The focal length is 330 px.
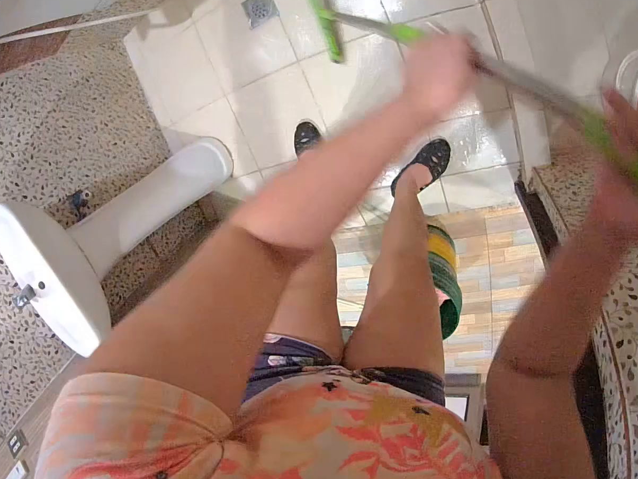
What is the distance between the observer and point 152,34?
96.3 centimetres

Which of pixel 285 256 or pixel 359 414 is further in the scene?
pixel 285 256

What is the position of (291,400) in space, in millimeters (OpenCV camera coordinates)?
(-19, 118, 218)

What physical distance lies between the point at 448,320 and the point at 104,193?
1.233 meters

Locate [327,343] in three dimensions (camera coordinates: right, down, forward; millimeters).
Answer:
(15, 171, 516)

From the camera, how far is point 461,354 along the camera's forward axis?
4.673 ft

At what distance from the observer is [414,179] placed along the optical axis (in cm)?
91.6

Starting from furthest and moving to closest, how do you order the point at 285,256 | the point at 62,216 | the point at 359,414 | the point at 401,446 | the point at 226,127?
the point at 226,127 → the point at 62,216 → the point at 285,256 → the point at 359,414 → the point at 401,446

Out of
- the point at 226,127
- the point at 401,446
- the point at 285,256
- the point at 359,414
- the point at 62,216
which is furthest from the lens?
the point at 226,127

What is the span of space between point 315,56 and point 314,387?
908 mm

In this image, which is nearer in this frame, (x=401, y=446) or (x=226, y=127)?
(x=401, y=446)

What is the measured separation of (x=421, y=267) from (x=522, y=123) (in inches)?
19.38

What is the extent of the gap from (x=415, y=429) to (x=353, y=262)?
3.802ft

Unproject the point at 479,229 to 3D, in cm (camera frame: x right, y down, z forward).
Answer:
(56.7, -3.0, 104.8)

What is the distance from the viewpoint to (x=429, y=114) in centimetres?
26.9

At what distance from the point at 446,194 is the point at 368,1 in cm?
63.7

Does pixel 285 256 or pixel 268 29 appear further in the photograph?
pixel 268 29

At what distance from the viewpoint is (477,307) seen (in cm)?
127.2

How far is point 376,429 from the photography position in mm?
193

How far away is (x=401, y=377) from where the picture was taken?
456 mm

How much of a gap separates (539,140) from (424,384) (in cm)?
67.6

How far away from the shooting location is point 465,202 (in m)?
0.997

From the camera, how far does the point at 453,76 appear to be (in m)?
0.263
